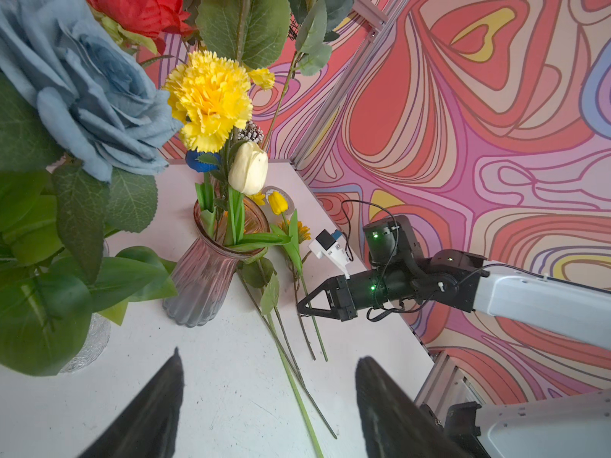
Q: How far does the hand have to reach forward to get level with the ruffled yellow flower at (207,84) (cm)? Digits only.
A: 13.7
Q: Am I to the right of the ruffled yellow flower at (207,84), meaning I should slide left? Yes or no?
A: Yes
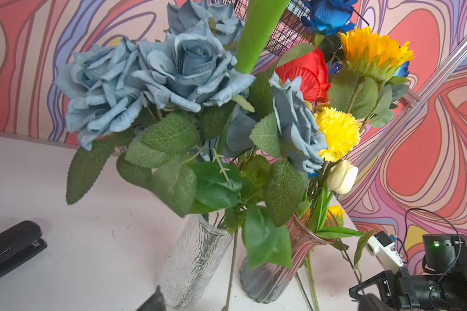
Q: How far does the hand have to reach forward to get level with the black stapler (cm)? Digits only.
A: 16.8
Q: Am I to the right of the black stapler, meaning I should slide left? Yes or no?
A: Yes
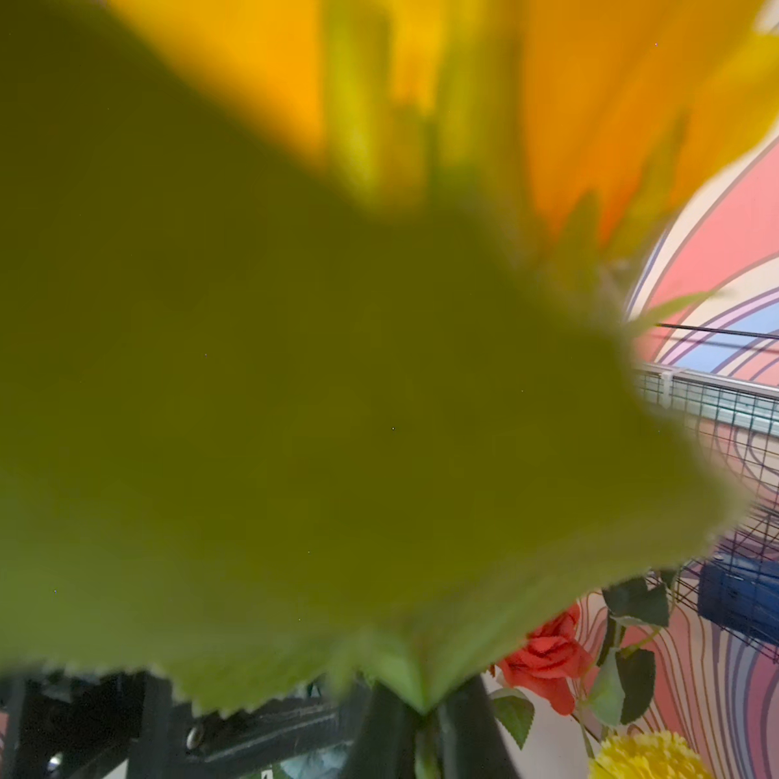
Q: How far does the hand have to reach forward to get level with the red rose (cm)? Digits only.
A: 9.6
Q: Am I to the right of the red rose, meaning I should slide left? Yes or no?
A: No
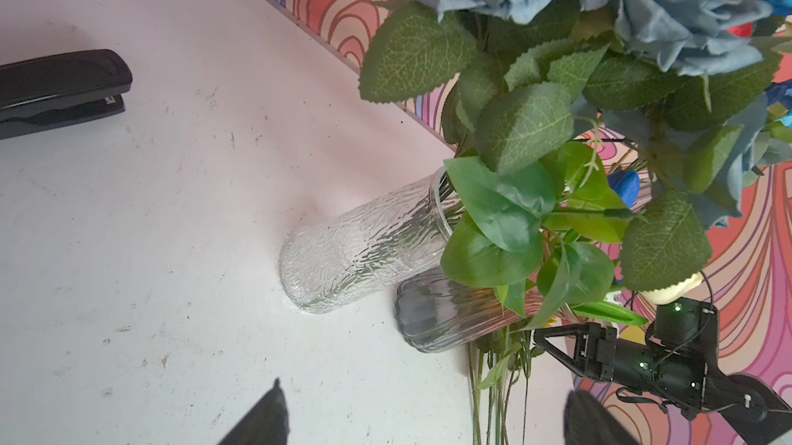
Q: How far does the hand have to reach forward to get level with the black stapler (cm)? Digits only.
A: 18.1
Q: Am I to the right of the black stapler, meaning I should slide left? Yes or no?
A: Yes
